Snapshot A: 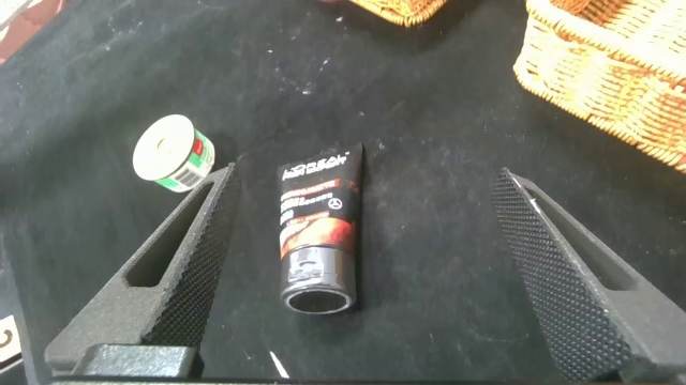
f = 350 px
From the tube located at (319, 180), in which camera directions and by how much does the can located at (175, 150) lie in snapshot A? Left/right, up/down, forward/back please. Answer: left by 131 mm; up by 29 mm; forward by 45 mm
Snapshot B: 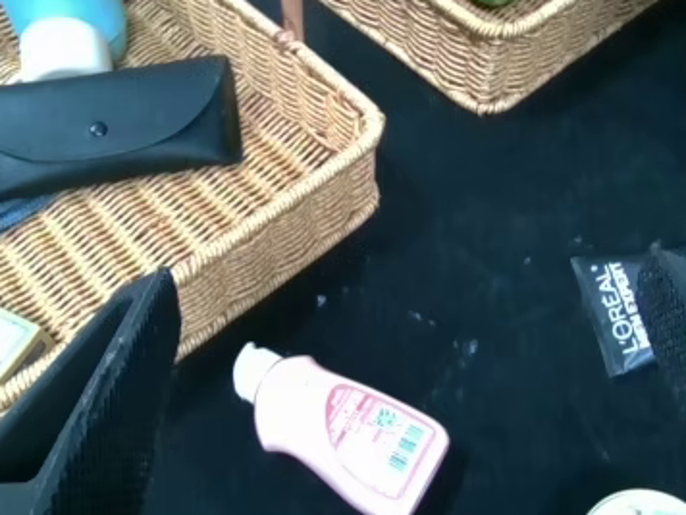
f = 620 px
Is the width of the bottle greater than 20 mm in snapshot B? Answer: yes
